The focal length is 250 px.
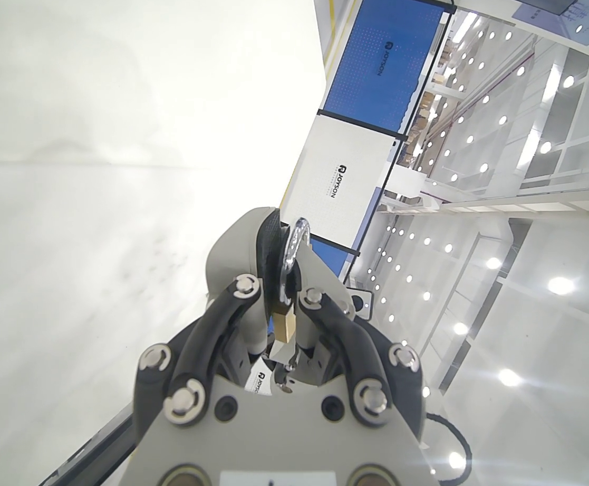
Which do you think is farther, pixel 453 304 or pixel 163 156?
pixel 453 304

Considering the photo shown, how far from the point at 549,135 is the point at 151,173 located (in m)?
6.933

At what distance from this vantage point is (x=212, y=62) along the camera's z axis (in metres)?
0.197

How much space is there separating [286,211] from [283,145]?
2812 millimetres

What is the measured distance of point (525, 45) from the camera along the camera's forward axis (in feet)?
14.819

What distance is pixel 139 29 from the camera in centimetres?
12.9

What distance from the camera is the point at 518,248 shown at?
5176 mm

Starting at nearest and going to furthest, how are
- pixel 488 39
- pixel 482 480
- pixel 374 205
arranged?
pixel 374 205, pixel 482 480, pixel 488 39

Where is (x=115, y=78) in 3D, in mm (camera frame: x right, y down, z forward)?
(-102, -93, 130)

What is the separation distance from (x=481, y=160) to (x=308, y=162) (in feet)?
17.259

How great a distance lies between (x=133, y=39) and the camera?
12.9cm

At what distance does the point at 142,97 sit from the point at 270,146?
0.868 feet

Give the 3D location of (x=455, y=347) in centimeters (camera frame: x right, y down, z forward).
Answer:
(391.8, 253.8, 616.2)

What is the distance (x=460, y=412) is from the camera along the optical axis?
5636 mm

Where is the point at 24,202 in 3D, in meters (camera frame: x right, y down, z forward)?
(-0.137, -0.020, 0.115)

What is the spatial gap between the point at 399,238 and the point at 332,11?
6658mm

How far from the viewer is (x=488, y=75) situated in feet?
17.960

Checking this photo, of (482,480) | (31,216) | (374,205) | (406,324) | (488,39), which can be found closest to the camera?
(31,216)

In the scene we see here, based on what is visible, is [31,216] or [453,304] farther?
[453,304]

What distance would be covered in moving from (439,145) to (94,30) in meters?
8.599

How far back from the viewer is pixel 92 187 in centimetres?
14.7

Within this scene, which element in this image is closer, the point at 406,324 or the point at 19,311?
the point at 19,311

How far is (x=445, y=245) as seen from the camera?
6.973 m
